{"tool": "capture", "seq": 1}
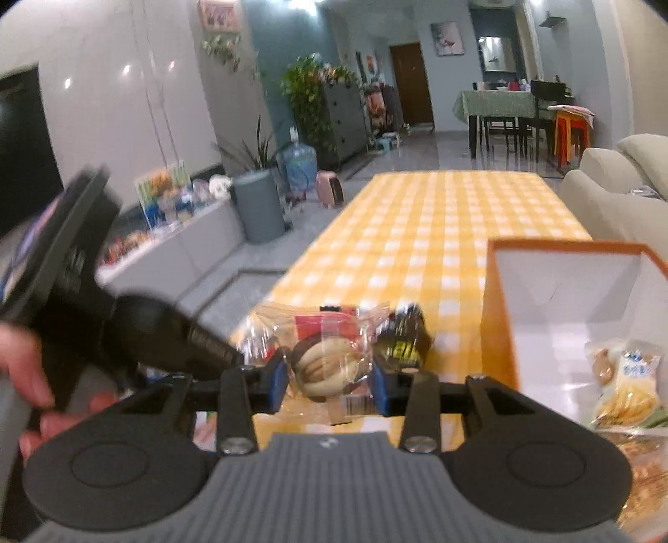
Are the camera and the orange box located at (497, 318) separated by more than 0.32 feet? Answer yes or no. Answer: yes
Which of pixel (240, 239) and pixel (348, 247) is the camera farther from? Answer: pixel (240, 239)
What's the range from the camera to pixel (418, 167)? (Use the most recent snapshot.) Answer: 9.1 feet
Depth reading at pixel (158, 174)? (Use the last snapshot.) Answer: 4.7 feet
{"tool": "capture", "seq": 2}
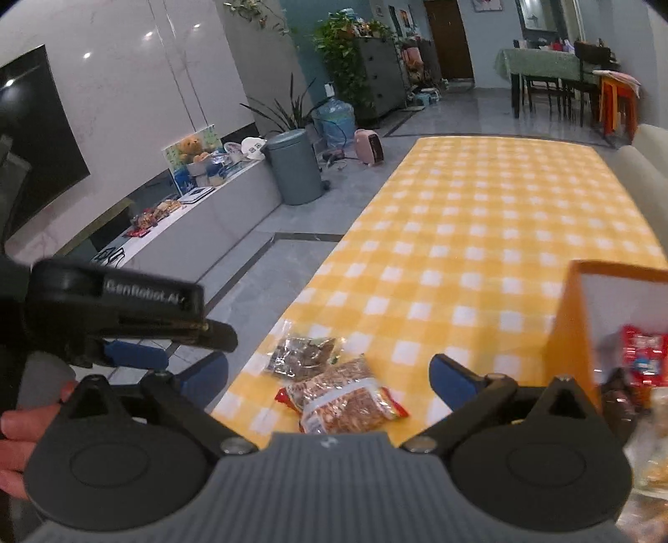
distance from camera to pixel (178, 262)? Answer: 4.1 feet
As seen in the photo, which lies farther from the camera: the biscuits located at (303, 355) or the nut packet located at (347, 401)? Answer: the biscuits
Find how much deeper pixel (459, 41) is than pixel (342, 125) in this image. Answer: 4.0 feet
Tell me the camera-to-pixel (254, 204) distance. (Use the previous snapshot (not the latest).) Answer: 5.5 feet
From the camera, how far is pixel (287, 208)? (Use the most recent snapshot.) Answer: 5.6 feet
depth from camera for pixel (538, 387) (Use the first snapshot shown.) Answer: 0.7 feet
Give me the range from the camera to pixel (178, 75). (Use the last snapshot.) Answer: 4.2 feet
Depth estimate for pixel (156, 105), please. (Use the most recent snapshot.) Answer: 4.0 feet
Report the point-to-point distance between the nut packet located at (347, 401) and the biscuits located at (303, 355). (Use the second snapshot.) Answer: 0.3 feet
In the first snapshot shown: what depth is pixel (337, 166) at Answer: 10.0 feet
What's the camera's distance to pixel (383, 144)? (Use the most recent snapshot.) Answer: 7.5 feet
